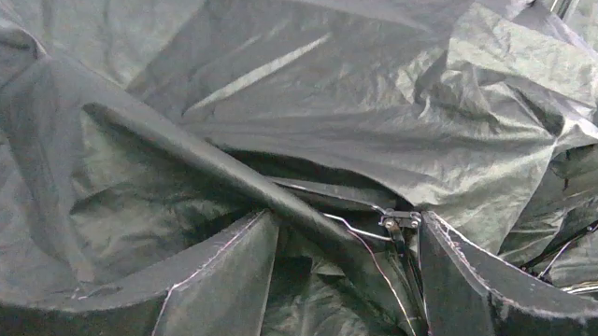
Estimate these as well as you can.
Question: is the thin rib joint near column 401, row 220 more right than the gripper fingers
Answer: Yes

